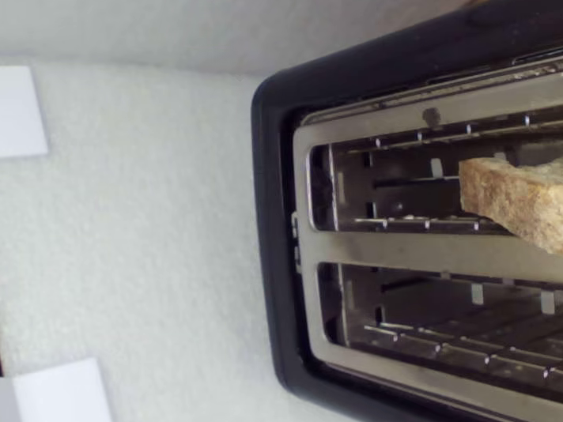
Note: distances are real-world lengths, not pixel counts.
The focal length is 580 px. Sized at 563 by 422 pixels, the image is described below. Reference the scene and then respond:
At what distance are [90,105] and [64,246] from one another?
0.128 meters

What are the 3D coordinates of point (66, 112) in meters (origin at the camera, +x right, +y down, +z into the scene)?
(-0.177, -0.081, 0.492)

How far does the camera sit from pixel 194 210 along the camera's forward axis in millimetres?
515

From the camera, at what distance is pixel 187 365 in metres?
0.463

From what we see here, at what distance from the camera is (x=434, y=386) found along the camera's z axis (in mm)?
337

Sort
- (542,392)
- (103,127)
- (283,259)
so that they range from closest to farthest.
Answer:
(542,392)
(283,259)
(103,127)

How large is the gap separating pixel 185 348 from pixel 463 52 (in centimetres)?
30.6

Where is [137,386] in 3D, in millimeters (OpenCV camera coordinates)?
(-108, 132, 440)

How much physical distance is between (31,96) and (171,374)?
9.86 inches

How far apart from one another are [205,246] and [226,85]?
173 millimetres

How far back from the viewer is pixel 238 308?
501mm

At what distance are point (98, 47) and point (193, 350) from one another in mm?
268

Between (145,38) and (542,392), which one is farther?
(145,38)

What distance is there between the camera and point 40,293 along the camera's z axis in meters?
0.433

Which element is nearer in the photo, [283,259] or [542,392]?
[542,392]

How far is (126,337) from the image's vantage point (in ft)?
1.474

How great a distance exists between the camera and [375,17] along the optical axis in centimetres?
57.8

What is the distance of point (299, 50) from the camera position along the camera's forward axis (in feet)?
1.959

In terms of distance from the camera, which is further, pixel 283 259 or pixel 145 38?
pixel 145 38

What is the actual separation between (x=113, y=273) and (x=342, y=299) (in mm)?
186

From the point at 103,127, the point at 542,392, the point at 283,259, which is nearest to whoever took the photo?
the point at 542,392

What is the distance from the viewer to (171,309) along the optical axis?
47.3cm

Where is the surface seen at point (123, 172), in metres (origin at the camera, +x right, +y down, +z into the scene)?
(-0.132, -0.032, 0.496)
